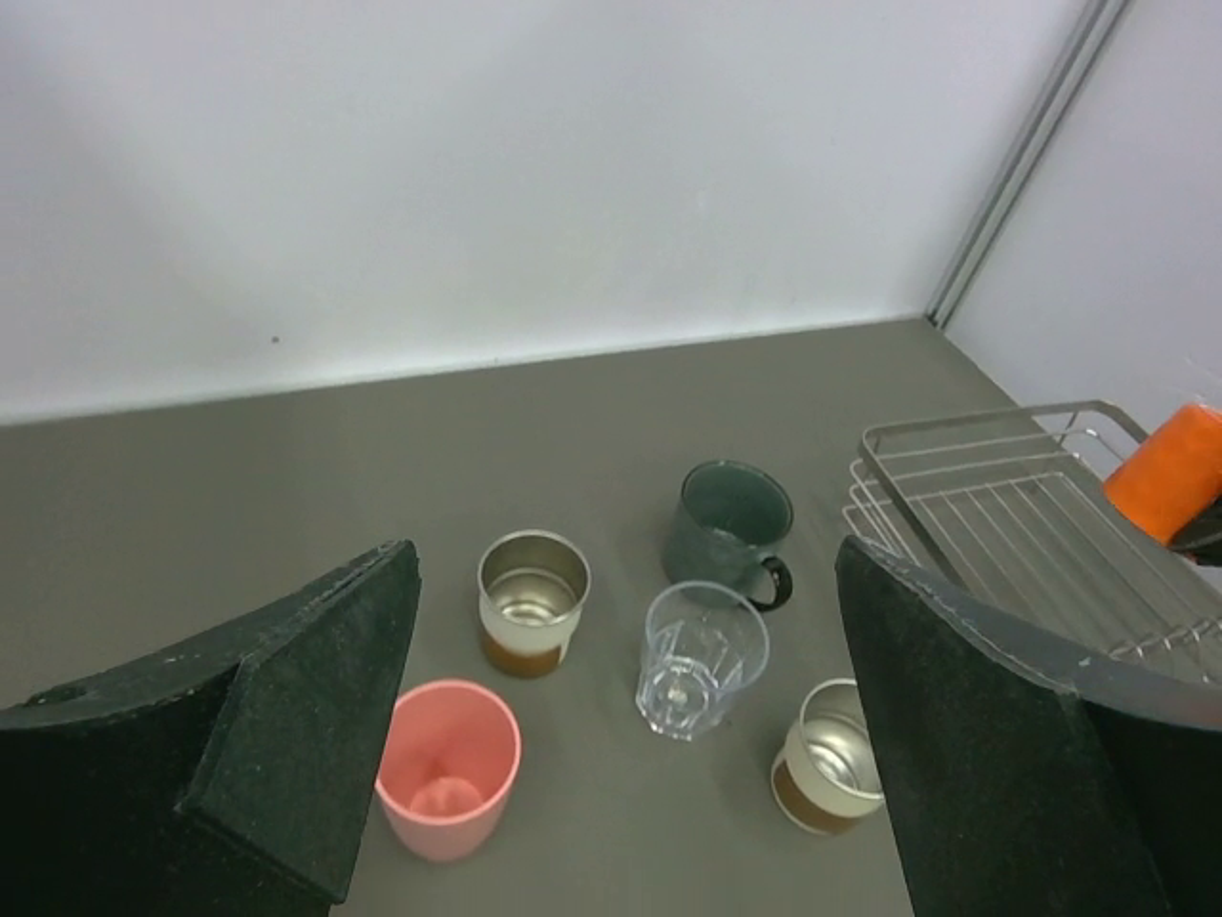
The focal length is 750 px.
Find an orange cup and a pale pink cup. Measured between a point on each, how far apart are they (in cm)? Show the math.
Orange cup: pixel (1169, 478), depth ≈ 49.4 cm
Pale pink cup: pixel (451, 755), depth ≈ 46.9 cm
Gap across the image ≈ 50.6 cm
Depth gap = 49.4 - 46.9 = 2.5 cm
Total distance = √(gap across the image² + depth gap²) = √(50.6² + 2.5²) = 50.7 cm
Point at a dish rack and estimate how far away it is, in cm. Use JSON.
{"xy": [990, 497], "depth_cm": 77.2}
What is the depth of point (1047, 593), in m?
0.689
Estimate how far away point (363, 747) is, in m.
0.119
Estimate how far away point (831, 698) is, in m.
0.498
